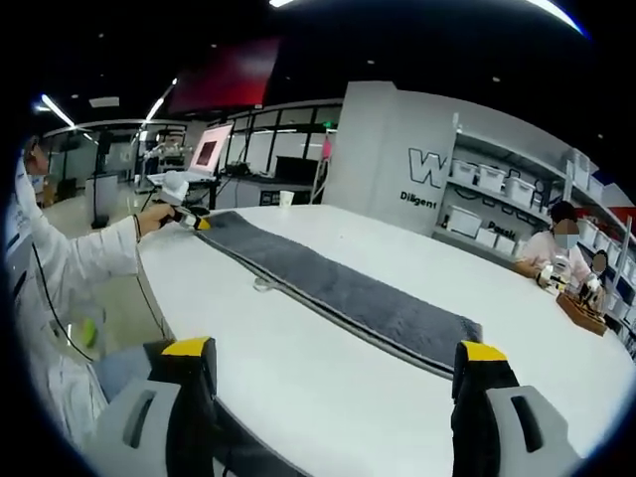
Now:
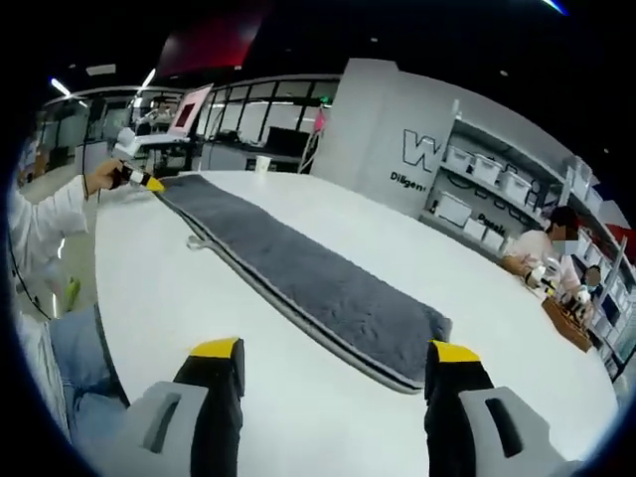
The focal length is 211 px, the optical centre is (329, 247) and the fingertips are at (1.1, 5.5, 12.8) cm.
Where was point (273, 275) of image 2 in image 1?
[343, 308]
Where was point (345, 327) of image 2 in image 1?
[408, 340]
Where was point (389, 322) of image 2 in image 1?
[438, 332]
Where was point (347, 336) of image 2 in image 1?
[412, 346]
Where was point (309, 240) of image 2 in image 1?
[359, 274]
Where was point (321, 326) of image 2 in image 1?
[392, 342]
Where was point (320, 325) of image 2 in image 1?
[391, 341]
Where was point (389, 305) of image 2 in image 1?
[434, 319]
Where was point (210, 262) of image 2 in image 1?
[281, 302]
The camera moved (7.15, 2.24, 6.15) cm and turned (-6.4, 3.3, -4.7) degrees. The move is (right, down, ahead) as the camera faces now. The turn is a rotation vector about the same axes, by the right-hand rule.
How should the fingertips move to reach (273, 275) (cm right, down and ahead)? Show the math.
Same point in image 1: (343, 308)
Lens distortion: small
Without the rotation = (343, 308) rotated by (6.4, -3.3, 4.7) degrees = (327, 284)
Shift in x = 327 - 273 = 54 px
Pixels from centre = 327 - 329 = -2 px
Depth = (focal length * move right - pixels from centre * move ahead) / shift = (211 * 7.15 - (-2) * 6.15) / 54 = (1508.65 - (-12.3)) / 54 = 1520.95 / 54 = 28.2 cm
Right of the camera: about -7.6 cm
Down from the camera: about 3.9 cm
From the fingertips = (right, down, depth) - fingertips = (-7.6, 3.9, 28.2) - (1.1, 5.5, 12.8) = (-8.7, -1.6, 15.4) cm
Is that point where the fingertips would close? no
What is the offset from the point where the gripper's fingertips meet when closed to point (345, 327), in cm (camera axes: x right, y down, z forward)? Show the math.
Same point in image 1: (408, 340)
Lens distortion: too large to triangulate
Estimated depth: about 22.9 cm
Right of the camera: about 1.9 cm
Down from the camera: about 9.2 cm
From the fingertips = (right, down, depth) - fingertips = (1.9, 9.2, 22.9) - (1.1, 5.5, 12.8) = (0.8, 3.7, 10.1) cm
Is that point where the fingertips would close? no
